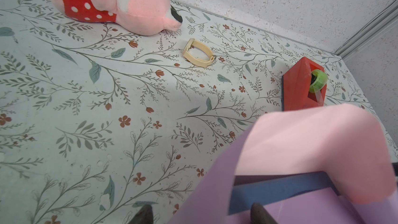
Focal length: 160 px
### Shift the hand to face the tape dispenser at 302,87: how much over and up or down in inches? Round it. Just the number. Use signs: + is left and up.
[-8, 0]

### Which way is the gift box at 279,185 from the gripper, left or right?
right

### Distance from the jaw tips to the gift box at 279,185 along the approach axis in inches? Round it. Just the number.
1

### Does the TCP fall short of the tape dispenser at 302,87 after 5.7 in along its heading? (Y/N)
Y.

